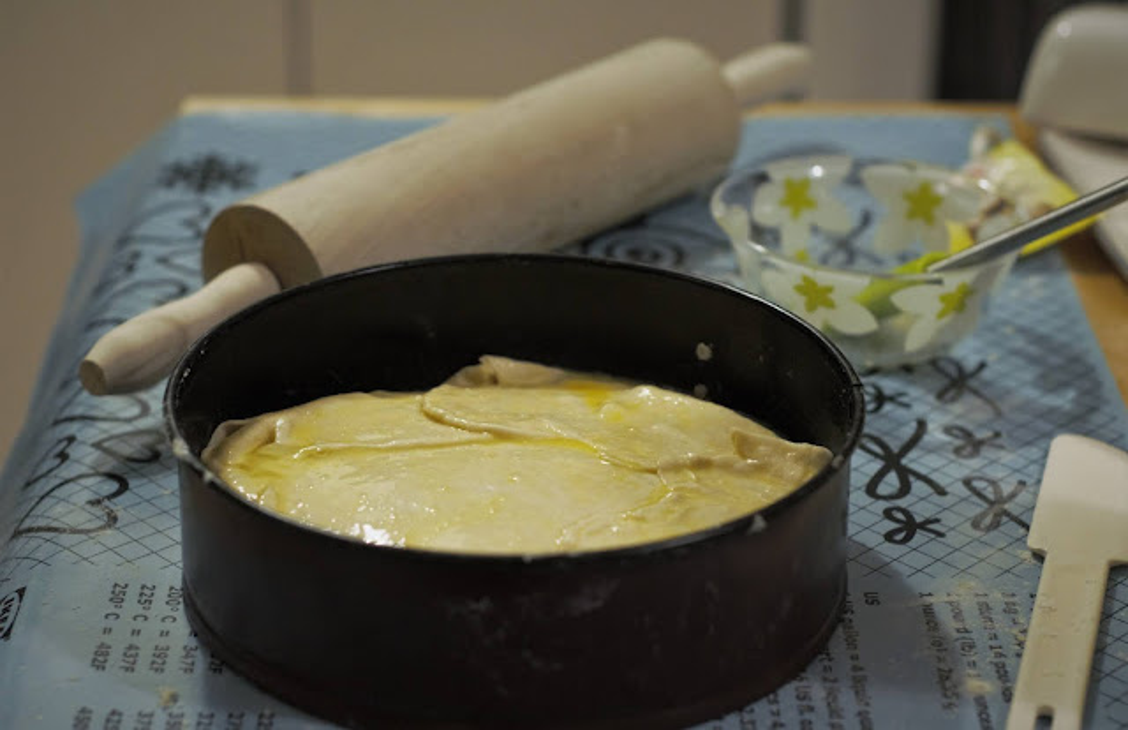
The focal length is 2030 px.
Input: Is the wooden rolling pin's width under 10 cm? Answer yes or no.
Output: yes
Input: Estimate the actual length of the pastry dough.
Output: 21.1 cm
Input: Seen from the camera, which is farther off, the wooden rolling pin or the pastry dough?
Output: the wooden rolling pin
Input: Give me the direct distance from the wooden rolling pin near (471, 187) to the pastry dough near (512, 462).
Output: 21.7 cm
